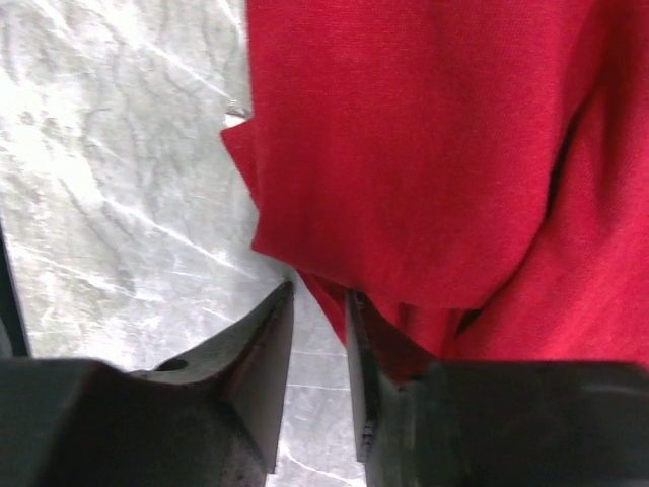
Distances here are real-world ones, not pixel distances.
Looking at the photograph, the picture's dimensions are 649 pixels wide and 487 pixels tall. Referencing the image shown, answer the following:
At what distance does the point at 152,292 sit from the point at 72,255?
0.098 feet

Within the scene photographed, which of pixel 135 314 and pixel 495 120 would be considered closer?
pixel 495 120

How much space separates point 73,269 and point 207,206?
0.06 m

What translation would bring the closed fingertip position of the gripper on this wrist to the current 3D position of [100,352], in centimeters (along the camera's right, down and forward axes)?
(-9.3, 2.9, 1.8)

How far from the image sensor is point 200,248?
0.14 meters

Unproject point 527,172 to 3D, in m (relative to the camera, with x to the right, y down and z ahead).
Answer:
(0.048, -0.017, 0.098)

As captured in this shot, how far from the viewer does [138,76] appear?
10.8cm

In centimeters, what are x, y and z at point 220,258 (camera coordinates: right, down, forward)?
(-4.0, 0.6, 14.2)

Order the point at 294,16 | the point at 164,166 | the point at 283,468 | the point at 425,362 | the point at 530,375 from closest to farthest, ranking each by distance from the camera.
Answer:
1. the point at 530,375
2. the point at 425,362
3. the point at 294,16
4. the point at 164,166
5. the point at 283,468

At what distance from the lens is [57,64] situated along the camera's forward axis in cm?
10.6

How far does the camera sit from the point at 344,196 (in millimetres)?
115

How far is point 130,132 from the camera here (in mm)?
117

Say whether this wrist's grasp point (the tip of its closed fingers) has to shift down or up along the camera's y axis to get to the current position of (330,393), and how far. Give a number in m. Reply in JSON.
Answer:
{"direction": "down", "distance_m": 0.053}

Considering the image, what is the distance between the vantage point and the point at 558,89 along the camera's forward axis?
9.4 centimetres

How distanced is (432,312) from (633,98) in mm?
81

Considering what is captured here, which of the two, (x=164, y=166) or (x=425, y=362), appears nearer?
(x=425, y=362)

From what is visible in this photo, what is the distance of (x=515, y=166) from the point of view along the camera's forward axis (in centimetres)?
9.7

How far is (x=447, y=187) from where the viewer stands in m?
0.11

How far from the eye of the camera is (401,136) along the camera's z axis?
4.11 inches

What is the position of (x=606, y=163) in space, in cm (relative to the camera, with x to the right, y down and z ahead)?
(6.8, -1.9, 9.8)

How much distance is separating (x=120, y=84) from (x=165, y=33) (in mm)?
20

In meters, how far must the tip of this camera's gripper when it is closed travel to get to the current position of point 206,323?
0.05

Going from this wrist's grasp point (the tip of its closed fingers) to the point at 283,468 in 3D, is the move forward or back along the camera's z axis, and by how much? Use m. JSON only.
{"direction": "forward", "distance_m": 0.074}

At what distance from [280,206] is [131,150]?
0.05m

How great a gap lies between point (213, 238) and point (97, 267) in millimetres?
45

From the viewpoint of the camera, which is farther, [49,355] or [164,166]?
[49,355]

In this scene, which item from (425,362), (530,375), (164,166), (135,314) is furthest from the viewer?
(135,314)
